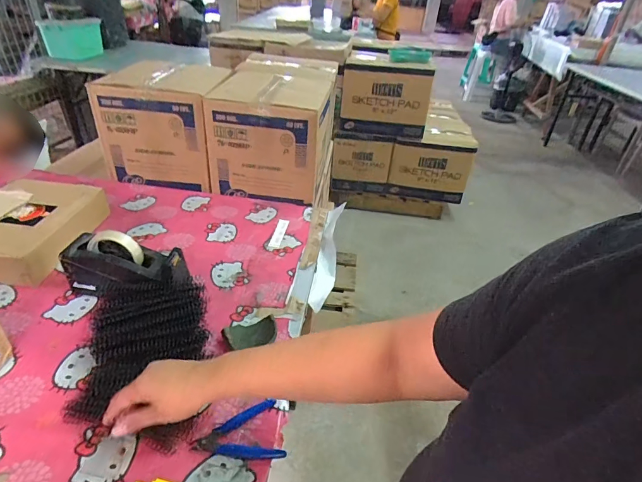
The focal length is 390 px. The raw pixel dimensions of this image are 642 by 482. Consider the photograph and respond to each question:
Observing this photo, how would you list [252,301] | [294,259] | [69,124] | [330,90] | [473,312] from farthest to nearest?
[69,124] → [330,90] → [294,259] → [252,301] → [473,312]

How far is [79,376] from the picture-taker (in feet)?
1.889

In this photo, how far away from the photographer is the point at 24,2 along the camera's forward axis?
200.4cm

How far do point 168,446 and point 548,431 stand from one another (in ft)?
1.537

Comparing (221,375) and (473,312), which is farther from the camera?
(221,375)

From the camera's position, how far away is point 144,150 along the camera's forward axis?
990 millimetres

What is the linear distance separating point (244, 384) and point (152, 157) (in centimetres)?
76.4

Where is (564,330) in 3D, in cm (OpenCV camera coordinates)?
(13.8, 5.1, 21.8)

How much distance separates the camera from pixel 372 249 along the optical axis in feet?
7.184

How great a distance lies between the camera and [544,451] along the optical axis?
20.4cm

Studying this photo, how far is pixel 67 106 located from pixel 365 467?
2396mm

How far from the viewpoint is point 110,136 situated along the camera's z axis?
97.0 cm

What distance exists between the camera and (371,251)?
2.171m

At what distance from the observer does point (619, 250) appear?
0.703 feet

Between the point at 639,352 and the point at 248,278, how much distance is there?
66.5 cm

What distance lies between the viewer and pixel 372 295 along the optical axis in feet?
5.748

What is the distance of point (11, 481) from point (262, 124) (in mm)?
763

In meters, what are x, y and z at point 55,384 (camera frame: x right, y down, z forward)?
(-0.389, 0.210, 0.566)

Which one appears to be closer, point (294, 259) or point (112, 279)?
point (112, 279)

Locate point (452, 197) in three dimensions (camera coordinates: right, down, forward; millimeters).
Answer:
(794, -262, 2335)

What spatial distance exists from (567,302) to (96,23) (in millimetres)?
2615

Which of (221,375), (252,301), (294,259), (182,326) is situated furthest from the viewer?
(294,259)

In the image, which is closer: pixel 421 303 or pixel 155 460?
pixel 155 460
